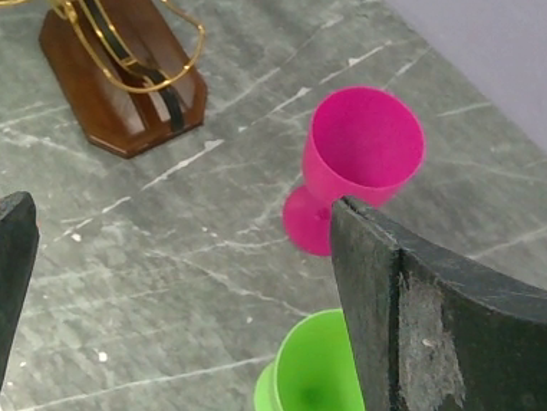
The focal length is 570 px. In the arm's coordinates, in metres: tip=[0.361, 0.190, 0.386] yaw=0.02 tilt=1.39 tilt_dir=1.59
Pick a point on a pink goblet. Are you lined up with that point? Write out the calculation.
Pink goblet: pixel (363, 151)
Spot straight below the gripper: (195, 374)
Error right in the image ≈ 0.136 m
Error up in the image ≈ 0.158 m
Image right, in the arm's axes = (cos(yaw), sin(yaw)) = (cos(0.02), sin(0.02)) = (1.000, 0.020)
Image up, in the arm's axes = (-sin(yaw), cos(yaw)) = (-0.020, 1.000)
Move = error right * image right + error up * image up = 0.136 * (1.000, 0.020) + 0.158 * (-0.020, 1.000) = (0.133, 0.161) m
Goal = tip + move = (0.361, 0.190) + (0.133, 0.161) = (0.494, 0.351) m
Length of the move = sqrt(0.133^2 + 0.161^2) = 0.209 m
Lined up (within 0.02 m)? 0.209 >= 0.02, so no
